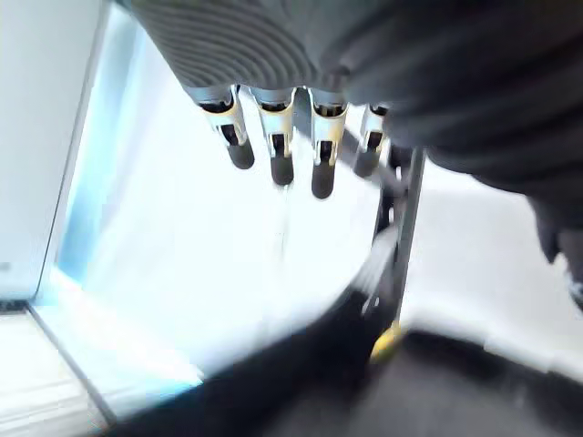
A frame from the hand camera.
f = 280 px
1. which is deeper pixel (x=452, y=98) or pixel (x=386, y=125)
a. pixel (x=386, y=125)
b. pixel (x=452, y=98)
a
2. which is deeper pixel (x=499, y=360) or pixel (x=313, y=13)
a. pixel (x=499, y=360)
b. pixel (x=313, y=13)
a
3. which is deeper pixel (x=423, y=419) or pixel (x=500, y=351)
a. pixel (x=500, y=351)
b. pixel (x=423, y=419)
a
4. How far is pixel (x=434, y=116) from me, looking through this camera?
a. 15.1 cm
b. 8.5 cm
b
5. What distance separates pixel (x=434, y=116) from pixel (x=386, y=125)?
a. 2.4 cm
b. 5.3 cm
a
